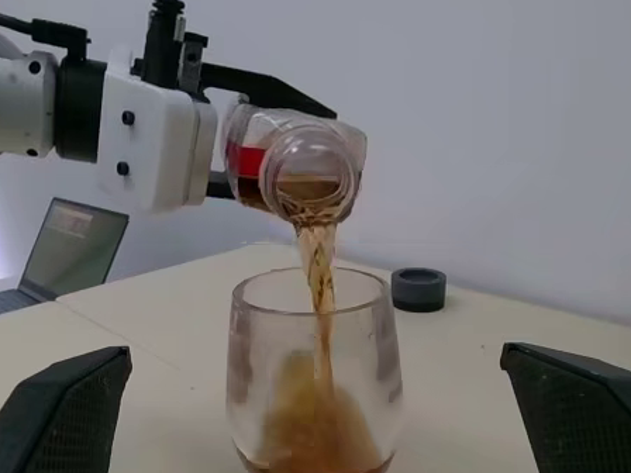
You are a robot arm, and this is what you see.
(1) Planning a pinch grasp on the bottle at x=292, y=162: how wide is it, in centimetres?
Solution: Close to 4.1 centimetres.
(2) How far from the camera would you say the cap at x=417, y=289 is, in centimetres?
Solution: Roughly 60.4 centimetres from the viewpoint.
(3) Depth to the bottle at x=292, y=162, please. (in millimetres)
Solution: About 208 millimetres.
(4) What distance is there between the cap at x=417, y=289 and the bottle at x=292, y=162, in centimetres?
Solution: 42.8 centimetres or so.
